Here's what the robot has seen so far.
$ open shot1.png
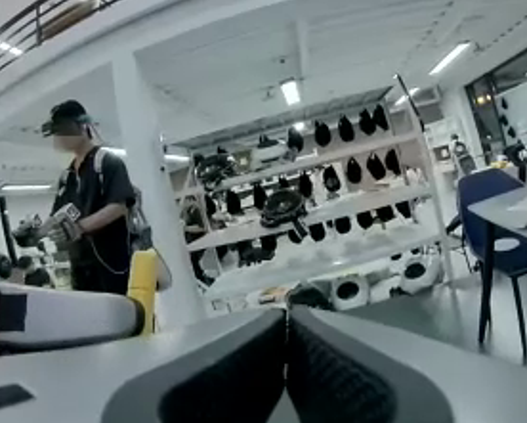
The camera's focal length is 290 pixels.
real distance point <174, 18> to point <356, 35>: 2.28 m
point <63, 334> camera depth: 0.14 m
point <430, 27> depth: 3.04 m
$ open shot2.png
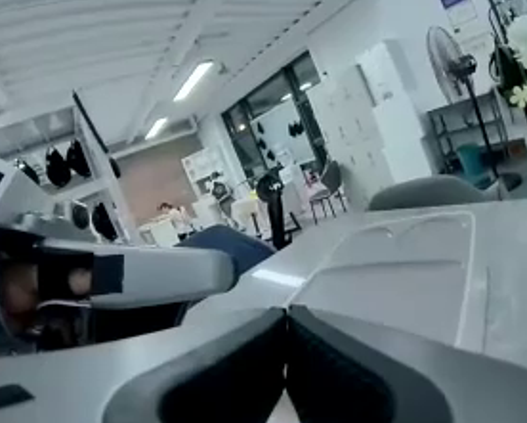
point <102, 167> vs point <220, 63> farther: point <220, 63>
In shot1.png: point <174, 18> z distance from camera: 1.97 m
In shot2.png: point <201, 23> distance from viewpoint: 2.46 m
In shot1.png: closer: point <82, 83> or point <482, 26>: point <82, 83>
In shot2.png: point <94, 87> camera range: 3.19 m
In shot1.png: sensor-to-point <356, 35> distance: 3.04 m
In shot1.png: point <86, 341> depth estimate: 0.14 m
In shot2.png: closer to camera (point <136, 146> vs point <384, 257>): point <384, 257>
